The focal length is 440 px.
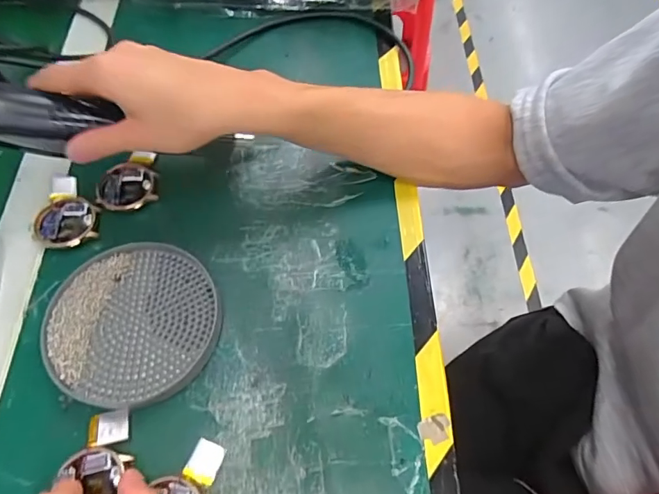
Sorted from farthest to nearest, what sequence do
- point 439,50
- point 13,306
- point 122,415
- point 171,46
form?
point 439,50 → point 171,46 → point 13,306 → point 122,415

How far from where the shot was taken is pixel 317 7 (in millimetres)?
473

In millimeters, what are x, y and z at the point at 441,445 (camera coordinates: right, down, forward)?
(75, 131, 292)

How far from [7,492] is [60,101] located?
255 millimetres

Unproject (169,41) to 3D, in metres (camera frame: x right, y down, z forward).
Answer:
(-0.182, -0.235, 0.505)

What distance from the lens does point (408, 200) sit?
379 millimetres

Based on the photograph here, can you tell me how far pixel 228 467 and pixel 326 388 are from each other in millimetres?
78

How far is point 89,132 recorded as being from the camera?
1.026ft

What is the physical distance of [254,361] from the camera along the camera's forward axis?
0.32m

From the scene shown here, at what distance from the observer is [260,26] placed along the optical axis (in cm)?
48.3

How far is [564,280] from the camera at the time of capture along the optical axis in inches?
44.96

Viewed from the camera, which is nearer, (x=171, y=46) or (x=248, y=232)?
(x=248, y=232)

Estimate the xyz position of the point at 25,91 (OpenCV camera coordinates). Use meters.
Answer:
(-0.209, -0.107, 0.309)

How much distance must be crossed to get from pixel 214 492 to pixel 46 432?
11.7cm

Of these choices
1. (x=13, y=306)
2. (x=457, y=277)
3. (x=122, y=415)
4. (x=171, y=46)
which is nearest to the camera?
(x=122, y=415)

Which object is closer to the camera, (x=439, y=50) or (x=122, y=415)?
(x=122, y=415)

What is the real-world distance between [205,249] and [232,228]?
0.03 meters

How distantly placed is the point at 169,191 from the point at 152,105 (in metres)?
0.11

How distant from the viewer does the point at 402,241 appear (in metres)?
0.36

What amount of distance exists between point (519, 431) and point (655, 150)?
0.915 ft

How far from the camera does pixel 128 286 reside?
0.33 meters

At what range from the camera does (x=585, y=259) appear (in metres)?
1.13
